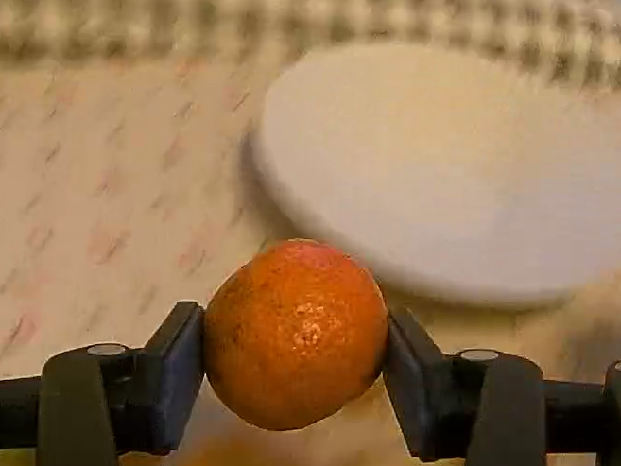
In this photo, the way the large yellow-orange fruit near (294, 329) must go, left or right, to reach the white plate near (467, 180) is right.
The answer for where the white plate near (467, 180) is vertically in the image relative to the large yellow-orange fruit near (294, 329) is up.
the large yellow-orange fruit near (294, 329) is the destination; in depth from the camera, the white plate near (467, 180) goes closer
